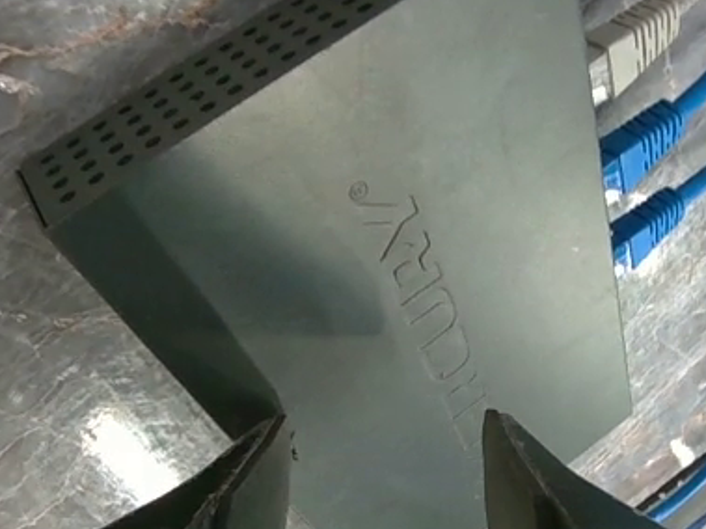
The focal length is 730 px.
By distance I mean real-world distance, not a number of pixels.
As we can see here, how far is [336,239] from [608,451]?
0.676 ft

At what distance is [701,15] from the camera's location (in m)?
0.193

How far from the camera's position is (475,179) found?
145mm

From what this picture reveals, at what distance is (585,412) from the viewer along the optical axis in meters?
0.212

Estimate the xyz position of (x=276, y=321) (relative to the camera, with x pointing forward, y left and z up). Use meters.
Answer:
(0.137, 0.014, -0.011)

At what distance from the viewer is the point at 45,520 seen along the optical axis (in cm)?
16.2

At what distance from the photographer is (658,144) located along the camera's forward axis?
0.593 feet

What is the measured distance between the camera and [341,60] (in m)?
0.118

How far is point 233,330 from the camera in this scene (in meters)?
0.132

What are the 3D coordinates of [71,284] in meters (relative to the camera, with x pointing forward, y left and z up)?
(0.140, 0.053, -0.004)

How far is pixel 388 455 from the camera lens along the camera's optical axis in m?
0.173

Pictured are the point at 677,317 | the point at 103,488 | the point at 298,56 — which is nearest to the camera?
the point at 298,56

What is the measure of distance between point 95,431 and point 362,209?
77mm

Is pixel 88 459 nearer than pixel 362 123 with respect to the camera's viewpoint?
No

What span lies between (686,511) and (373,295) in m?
0.303

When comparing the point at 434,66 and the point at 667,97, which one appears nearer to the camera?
the point at 434,66

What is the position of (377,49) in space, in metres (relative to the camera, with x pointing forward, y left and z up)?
(0.121, -0.004, 0.034)

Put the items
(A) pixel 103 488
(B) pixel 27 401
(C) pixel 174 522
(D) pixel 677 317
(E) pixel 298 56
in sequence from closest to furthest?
1. (C) pixel 174 522
2. (E) pixel 298 56
3. (B) pixel 27 401
4. (A) pixel 103 488
5. (D) pixel 677 317

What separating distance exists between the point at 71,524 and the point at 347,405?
0.071 m

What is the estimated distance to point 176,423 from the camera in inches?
6.62

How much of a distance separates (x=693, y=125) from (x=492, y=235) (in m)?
0.098

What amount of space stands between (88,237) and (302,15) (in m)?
0.052

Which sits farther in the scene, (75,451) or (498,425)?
(75,451)
